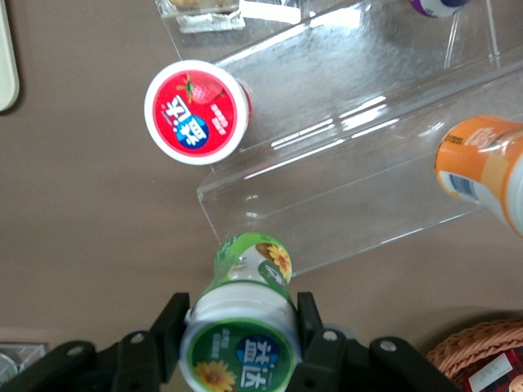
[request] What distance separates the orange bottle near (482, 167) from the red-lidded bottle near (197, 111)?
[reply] Approximately 14.3cm.
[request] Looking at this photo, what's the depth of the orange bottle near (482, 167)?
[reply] Approximately 14.6cm.
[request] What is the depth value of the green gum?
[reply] Approximately 12.6cm.
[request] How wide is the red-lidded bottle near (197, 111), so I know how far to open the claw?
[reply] Approximately 5.5cm.
